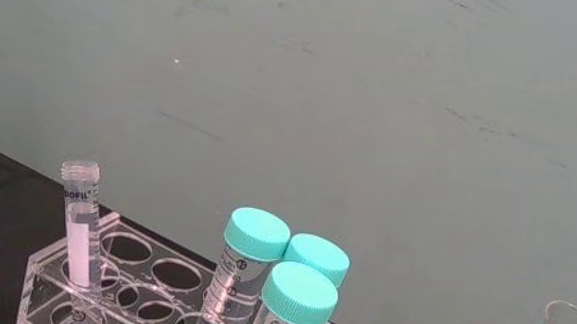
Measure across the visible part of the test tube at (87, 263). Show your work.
True span ≈ 1.6 cm
Opposite edges: (68, 264), (100, 263)
Span in the image = √((100 - 68)² + (264 - 263)²) = 32 px
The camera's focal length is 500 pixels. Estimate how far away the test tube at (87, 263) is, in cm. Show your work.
Distance = focal length × true span / span in the image = 500 × 1.6 / 32 = 25.0 cm
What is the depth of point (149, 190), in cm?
84.9
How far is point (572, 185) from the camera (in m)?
0.654
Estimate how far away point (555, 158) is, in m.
0.650
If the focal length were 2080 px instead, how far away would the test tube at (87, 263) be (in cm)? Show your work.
Distance = focal length × true span / span in the image = 2080 × 1.6 / 32 = 104.0 cm
